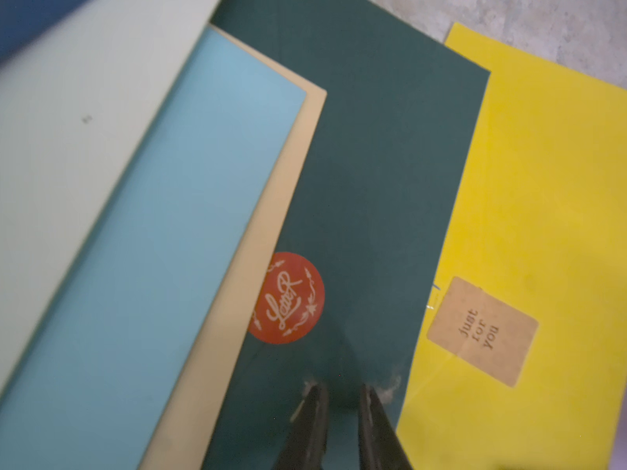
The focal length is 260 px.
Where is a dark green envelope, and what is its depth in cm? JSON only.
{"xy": [366, 222], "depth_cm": 10.3}
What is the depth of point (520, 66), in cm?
12.8
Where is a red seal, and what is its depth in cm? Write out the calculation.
Location: (288, 309)
Edge pixels: (260, 291), (321, 312)
Apparent span = √((321 - 260)² + (312 - 291)²) = 65 px
Real span ≈ 2.3 cm
Distance from the camera = focal length · real span / apparent span = 260 · 2.3 / 65 = 9.2 cm
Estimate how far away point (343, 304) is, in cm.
10.0
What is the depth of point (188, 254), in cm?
8.0
